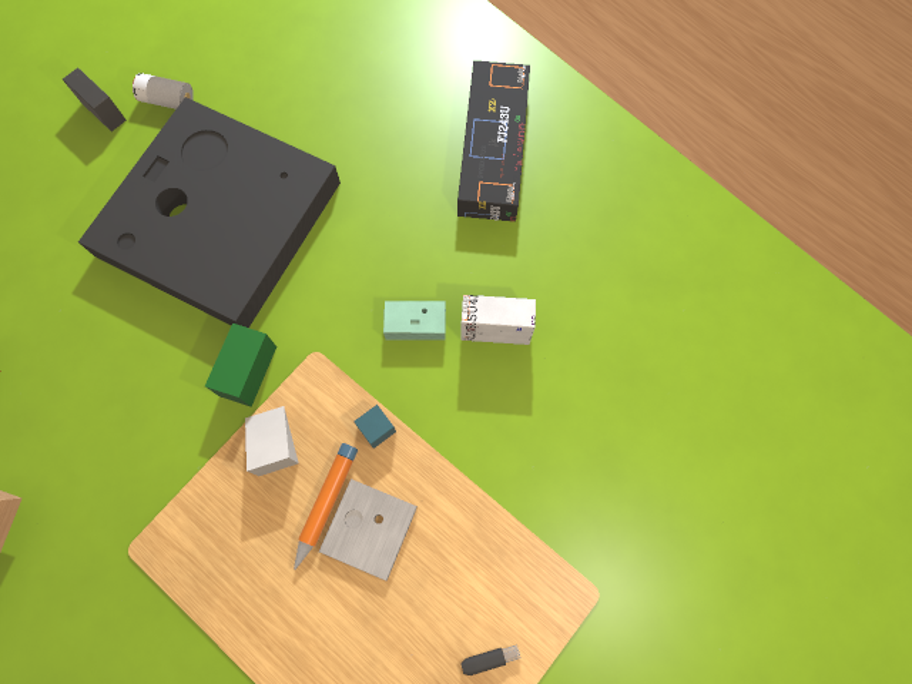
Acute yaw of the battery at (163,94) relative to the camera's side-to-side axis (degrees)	14
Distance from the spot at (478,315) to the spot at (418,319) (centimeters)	7.3
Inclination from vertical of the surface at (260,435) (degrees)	55
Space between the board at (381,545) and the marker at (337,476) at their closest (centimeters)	0.6
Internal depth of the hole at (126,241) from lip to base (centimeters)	0.4
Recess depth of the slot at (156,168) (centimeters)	0.4
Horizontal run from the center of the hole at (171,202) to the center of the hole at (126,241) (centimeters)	6.5
